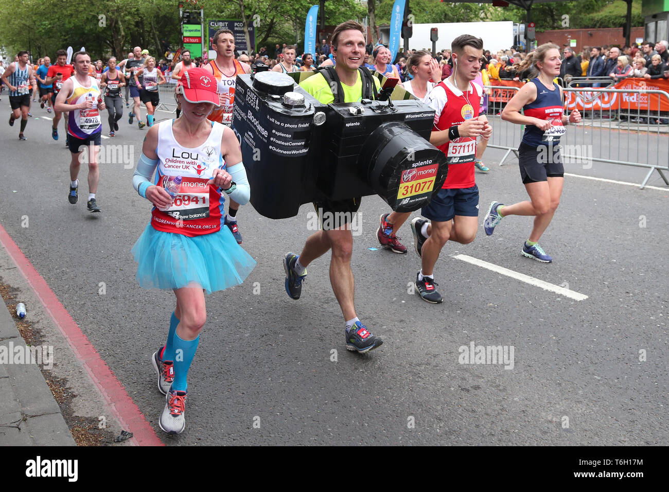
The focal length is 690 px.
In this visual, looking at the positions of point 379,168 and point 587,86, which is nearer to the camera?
point 379,168

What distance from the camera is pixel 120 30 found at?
5109cm

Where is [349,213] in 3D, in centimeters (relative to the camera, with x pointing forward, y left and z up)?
(448, -10, 21)

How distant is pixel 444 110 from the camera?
534 cm

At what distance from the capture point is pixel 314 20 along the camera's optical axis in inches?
1095

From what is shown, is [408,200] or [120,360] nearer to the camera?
[408,200]

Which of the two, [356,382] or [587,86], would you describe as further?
[587,86]

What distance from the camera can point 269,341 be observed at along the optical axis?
4.83m

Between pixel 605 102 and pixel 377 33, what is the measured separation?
32.7 metres

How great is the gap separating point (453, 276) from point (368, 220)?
2.29 metres

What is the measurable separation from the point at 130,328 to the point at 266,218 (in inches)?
138

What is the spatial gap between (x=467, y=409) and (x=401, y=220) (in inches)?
120

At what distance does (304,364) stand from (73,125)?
5.47 m

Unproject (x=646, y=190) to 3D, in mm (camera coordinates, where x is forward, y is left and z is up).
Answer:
(9414, -4276, 765)

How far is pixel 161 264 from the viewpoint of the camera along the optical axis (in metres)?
3.61

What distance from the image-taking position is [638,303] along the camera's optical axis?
5.40 metres

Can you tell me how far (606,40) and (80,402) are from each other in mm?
57254

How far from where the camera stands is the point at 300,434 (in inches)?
143

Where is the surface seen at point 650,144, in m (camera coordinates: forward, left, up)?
(11.72, -5.39, 1.72)

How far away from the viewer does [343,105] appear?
3.89 metres

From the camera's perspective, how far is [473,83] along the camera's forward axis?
5.55 m
